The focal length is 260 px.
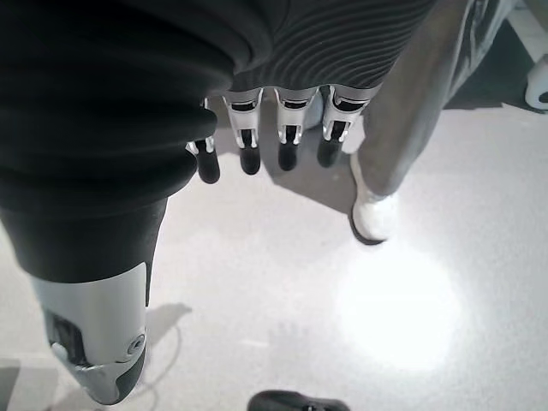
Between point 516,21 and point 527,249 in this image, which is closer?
point 527,249

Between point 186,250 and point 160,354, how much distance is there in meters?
0.240

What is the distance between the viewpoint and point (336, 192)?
70.6 cm

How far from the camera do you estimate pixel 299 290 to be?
2.043 feet

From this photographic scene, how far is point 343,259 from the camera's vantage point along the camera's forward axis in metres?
0.637

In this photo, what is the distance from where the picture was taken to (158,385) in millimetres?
578

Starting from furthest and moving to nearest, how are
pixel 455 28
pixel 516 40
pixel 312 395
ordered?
1. pixel 516 40
2. pixel 312 395
3. pixel 455 28

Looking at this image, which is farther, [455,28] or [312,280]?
[312,280]

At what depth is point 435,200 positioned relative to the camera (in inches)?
26.25

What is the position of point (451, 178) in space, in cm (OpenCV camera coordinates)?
(47.1, -7.9, 68.4)

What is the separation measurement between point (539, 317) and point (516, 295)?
0.054m

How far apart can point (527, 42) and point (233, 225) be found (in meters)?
1.133

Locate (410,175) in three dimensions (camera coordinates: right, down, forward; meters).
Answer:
(0.373, -0.087, 0.699)

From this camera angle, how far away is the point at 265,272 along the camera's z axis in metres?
0.648

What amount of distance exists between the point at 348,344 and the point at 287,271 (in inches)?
7.91

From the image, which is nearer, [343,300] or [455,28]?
[455,28]

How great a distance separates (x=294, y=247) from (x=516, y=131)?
0.689 m

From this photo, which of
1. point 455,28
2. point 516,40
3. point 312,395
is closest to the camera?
point 455,28

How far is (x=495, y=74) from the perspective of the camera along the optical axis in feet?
2.631

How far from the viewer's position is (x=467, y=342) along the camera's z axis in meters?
0.544

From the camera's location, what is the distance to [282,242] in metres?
0.670

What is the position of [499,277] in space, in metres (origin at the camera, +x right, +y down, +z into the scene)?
(0.508, 0.152, 0.583)

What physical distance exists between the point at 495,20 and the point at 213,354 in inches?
28.61
